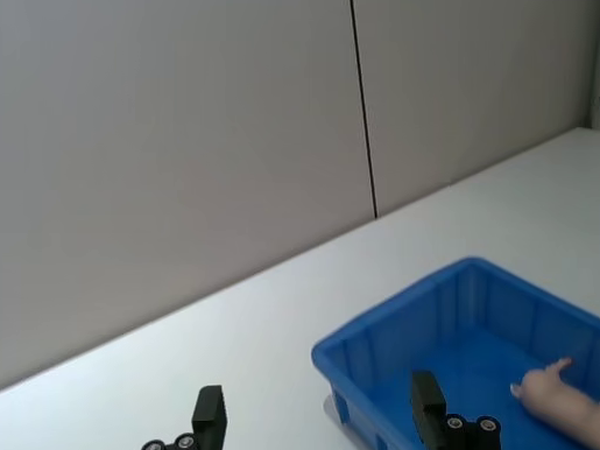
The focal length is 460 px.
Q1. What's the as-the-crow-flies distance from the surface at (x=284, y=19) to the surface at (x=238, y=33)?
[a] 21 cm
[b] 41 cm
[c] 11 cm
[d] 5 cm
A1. d

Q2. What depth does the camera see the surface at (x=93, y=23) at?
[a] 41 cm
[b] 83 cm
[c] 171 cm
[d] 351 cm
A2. a

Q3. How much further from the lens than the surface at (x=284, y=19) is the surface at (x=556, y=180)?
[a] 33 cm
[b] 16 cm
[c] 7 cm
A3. b

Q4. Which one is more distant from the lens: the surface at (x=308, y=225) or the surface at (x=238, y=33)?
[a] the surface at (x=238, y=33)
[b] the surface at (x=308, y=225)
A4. b

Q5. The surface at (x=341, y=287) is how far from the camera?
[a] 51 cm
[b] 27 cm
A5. a

